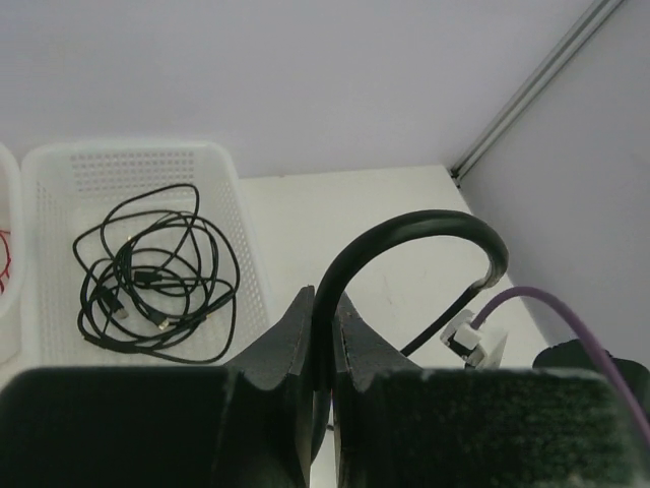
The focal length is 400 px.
camera to pixel 355,51 distance pls
=> 563 millimetres
How far does pixel 278,81 lie from the point of view of this shot?
=> 563 millimetres
Is pixel 124,305 more than 300 millimetres from where the picture was taken?
=> Yes
Camera distance of pixel 79,110?
=> 494 millimetres
How far from the camera would you say pixel 35,299 is?
=> 421 millimetres
Compute the depth of pixel 495,208 in camera coordinates.
=> 898 millimetres
the depth at pixel 476,80?
=> 708 millimetres
